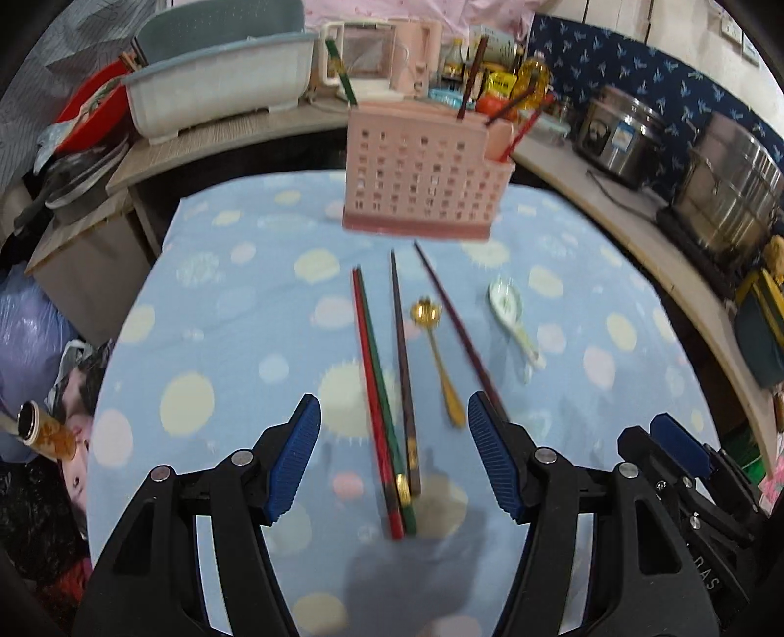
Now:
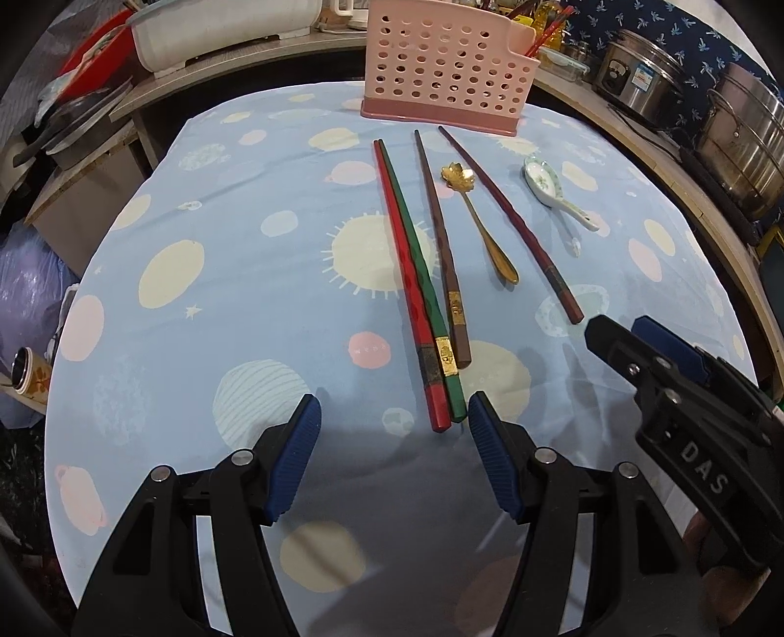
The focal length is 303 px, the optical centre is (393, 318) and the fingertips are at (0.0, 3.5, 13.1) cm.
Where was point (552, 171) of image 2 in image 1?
[516, 289]
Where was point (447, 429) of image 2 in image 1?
[403, 539]
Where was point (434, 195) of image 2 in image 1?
[402, 338]
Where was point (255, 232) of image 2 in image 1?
[253, 375]
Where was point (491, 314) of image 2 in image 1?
[440, 455]
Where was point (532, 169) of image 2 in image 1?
[497, 292]
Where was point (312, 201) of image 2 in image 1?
[298, 344]
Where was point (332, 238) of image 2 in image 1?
[318, 387]
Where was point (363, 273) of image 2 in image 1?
[343, 421]
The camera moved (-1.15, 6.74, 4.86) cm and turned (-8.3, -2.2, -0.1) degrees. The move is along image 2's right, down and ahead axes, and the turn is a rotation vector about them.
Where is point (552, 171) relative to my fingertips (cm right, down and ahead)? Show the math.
Match in image 1: (516, 289)
Lens distortion: too large to triangulate
Estimated depth: about 23.0 cm
Right of the camera: about 15.0 cm
Down from the camera: about -13.8 cm
Offset = (right, down, depth) - fingertips = (15.0, -13.8, 23.0) - (0.0, 3.5, 13.1) = (15.0, -17.3, 9.9) cm
Between the fingers? no
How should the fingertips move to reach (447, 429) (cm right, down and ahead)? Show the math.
Match in image 1: (403, 539)
Lens distortion: too large to triangulate
Estimated depth: about 12.4 cm
Right of the camera: about 2.3 cm
Down from the camera: about 4.8 cm
Offset = (right, down, depth) - fingertips = (2.3, 4.8, 12.4) - (0.0, 3.5, 13.1) = (2.3, 1.3, -0.7) cm
Between the fingers? maybe
